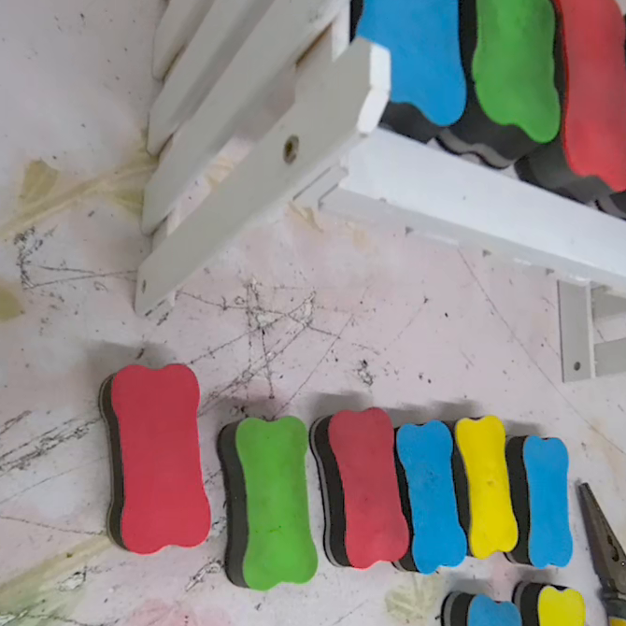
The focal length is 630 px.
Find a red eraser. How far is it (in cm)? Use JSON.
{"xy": [161, 517], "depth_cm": 25.2}
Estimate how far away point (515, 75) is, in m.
0.188
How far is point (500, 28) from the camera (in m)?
0.188
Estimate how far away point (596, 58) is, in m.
0.212
